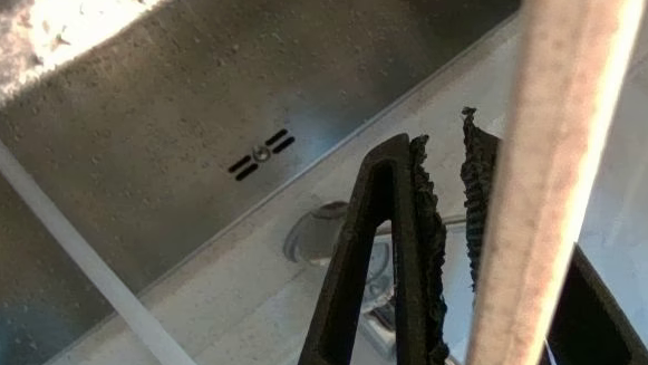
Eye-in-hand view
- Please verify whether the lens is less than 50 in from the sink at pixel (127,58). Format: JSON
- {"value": true}
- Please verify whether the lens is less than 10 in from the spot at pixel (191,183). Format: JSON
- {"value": false}
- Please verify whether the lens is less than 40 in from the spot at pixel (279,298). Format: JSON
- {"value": true}
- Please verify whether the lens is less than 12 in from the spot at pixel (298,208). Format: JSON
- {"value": false}
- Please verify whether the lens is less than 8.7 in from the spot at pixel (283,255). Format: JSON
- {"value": false}
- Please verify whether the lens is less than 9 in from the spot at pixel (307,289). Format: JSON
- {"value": false}
